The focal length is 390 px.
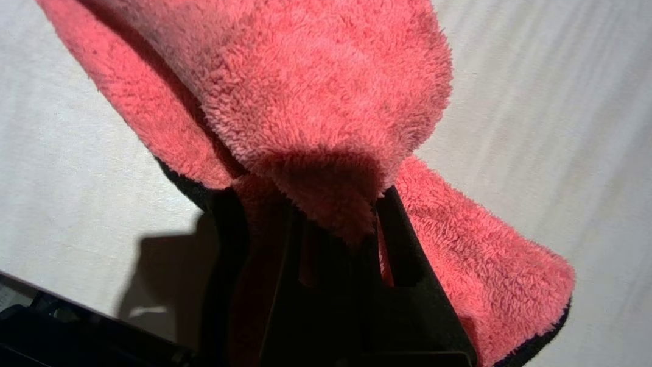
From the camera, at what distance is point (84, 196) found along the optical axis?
0.450ft

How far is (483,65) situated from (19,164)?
18.6 cm

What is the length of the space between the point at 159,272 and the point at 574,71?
0.645 feet

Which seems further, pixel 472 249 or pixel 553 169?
pixel 553 169

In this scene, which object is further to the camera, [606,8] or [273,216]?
[606,8]

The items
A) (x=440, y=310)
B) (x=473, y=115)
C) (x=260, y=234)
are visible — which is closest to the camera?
(x=440, y=310)

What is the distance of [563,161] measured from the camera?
0.177m

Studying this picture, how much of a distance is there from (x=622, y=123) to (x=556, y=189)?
0.047 metres

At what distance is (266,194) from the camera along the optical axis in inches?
4.76

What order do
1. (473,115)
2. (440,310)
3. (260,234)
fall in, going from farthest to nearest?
(473,115) → (260,234) → (440,310)

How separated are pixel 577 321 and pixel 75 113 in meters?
0.222

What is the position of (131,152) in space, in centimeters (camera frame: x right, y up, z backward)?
(-7.2, 1.1, -14.2)

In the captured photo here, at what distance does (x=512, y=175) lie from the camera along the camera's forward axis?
171mm

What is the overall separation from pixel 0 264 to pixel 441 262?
0.480 ft

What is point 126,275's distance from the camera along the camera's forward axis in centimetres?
13.7

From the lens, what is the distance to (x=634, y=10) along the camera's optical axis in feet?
0.617

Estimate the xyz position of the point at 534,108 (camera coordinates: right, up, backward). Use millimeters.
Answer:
(92, 33, -175)

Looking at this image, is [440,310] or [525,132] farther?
[525,132]

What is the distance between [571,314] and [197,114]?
0.176 meters

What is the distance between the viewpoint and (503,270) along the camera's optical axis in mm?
125

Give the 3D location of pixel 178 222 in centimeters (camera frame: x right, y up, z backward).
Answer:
(-5.5, -1.4, -14.2)

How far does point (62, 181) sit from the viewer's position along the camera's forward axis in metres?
0.136

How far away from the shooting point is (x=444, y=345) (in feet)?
0.237
